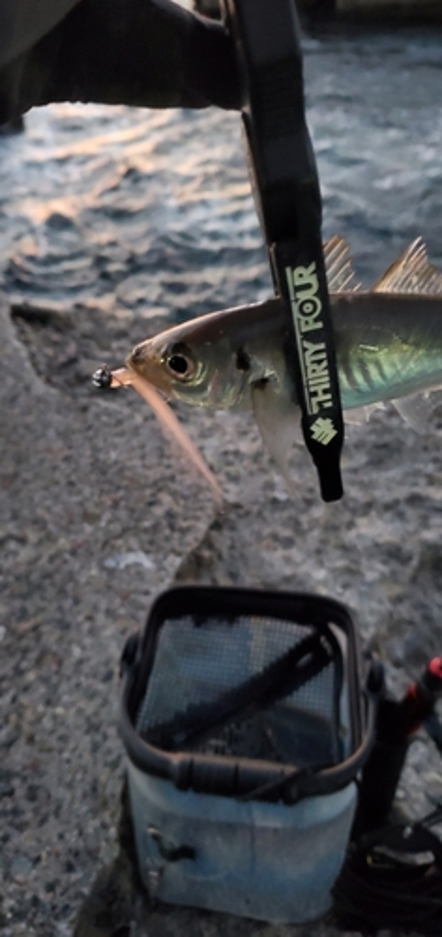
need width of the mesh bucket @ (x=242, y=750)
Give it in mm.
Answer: 186 mm
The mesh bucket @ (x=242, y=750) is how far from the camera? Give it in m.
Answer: 1.054 m
